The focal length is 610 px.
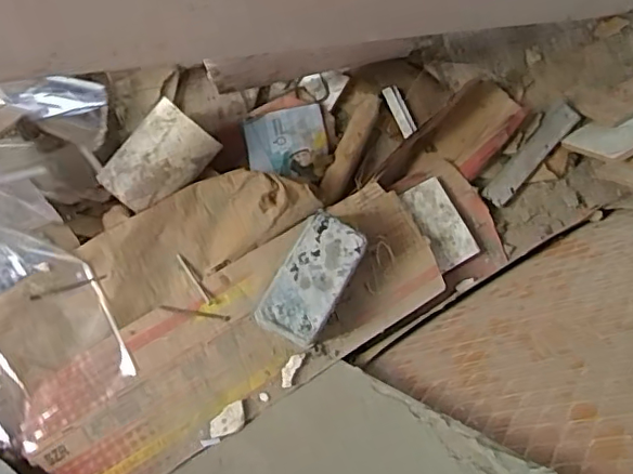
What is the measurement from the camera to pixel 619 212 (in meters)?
0.716

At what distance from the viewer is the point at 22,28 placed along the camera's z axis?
503 mm

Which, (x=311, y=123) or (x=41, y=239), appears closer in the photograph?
(x=41, y=239)

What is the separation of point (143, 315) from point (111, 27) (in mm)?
314

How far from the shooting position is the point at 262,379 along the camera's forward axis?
0.686 meters

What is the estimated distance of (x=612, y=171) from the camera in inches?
29.82

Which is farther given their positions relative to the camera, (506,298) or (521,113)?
(521,113)

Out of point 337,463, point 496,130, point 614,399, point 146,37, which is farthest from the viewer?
point 496,130

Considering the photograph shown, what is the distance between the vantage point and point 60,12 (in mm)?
497

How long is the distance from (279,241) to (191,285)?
0.368ft

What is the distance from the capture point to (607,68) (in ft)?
2.741

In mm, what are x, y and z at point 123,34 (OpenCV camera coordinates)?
(-173, -182, 552)

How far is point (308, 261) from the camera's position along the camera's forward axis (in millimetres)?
650

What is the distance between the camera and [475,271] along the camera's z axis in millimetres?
773

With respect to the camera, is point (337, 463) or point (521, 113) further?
point (521, 113)

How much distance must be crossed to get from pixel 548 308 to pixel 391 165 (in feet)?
0.871

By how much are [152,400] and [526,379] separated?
0.396 meters

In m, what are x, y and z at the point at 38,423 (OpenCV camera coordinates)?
(-0.291, 0.196, 0.652)

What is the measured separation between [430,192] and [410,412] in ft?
1.089

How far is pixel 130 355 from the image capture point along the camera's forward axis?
672 mm

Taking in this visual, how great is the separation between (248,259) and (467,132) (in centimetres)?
32.9

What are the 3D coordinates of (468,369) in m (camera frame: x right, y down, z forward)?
(0.143, 0.125, 0.564)

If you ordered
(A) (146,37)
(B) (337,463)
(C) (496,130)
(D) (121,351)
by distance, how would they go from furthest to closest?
1. (C) (496,130)
2. (D) (121,351)
3. (A) (146,37)
4. (B) (337,463)
